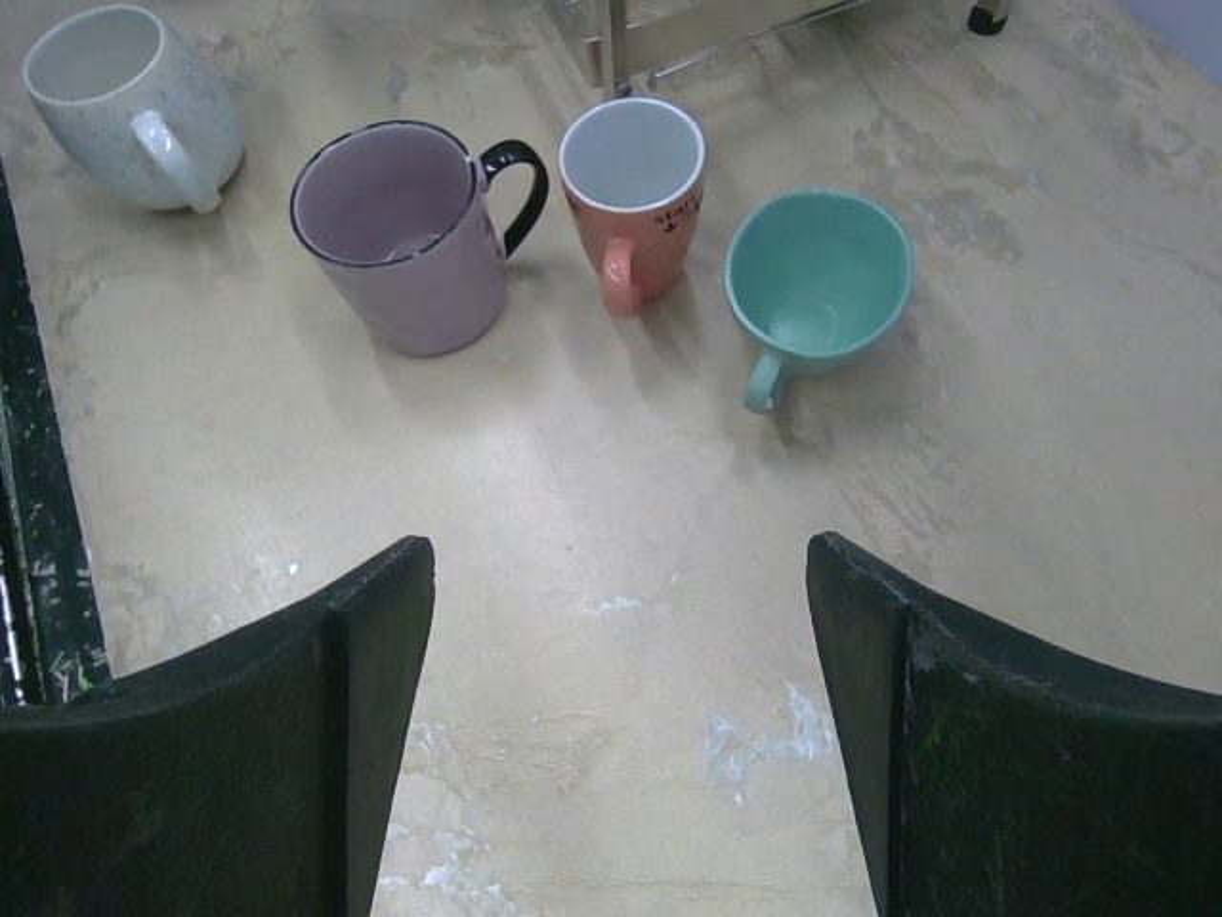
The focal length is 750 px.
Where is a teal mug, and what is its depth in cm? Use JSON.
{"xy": [821, 258], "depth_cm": 38.7}
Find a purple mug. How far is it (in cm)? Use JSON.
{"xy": [388, 209], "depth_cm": 39.8}
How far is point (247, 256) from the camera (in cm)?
45.2
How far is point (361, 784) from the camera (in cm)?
10.8
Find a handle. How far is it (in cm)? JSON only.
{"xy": [155, 134], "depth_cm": 38.9}
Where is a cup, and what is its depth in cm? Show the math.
Position in the image: (128, 100)
Opposite edges: (83, 167), (195, 55)
Size in the image = √((195 - 83)² + (167 - 55)²) = 158 px
True size ≈ 8.9 cm
Distance = focal length × true size / size in the image = 750 × 8.9 / 158 = 42.2 cm
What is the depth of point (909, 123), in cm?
45.7
